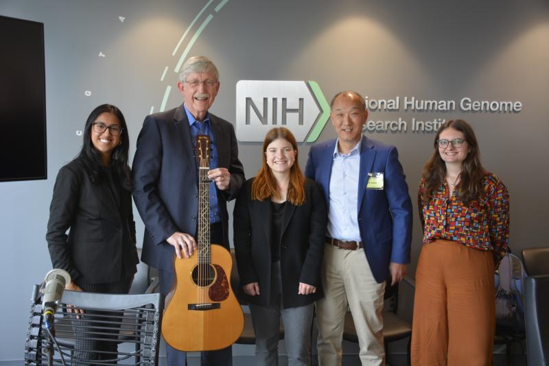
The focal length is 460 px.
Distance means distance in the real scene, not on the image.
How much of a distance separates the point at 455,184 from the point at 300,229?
98cm

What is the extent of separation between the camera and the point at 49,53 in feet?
12.5

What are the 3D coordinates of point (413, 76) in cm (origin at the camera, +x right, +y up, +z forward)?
(120, 93, 399)

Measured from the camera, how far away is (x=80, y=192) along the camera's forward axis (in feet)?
8.14

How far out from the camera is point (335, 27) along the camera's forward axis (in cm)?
392

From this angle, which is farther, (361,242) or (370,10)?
(370,10)

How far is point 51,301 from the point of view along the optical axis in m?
1.32

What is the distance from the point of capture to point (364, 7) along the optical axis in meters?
3.93

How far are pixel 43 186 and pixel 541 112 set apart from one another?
14.3 ft

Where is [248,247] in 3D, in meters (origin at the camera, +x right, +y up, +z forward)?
(-0.15, -0.37, 2.65)

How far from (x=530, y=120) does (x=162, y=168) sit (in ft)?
10.8

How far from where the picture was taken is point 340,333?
283cm

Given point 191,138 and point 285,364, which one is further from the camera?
point 285,364

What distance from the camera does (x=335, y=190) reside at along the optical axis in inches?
111

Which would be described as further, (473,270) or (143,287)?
(143,287)

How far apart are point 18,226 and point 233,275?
6.14 feet

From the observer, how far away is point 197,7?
3.86 metres

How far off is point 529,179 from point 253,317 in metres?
2.90

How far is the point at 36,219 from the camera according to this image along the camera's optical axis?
3885 millimetres

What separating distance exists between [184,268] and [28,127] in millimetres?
988

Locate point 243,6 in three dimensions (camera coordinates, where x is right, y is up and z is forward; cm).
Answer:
(-26, 150, 390)
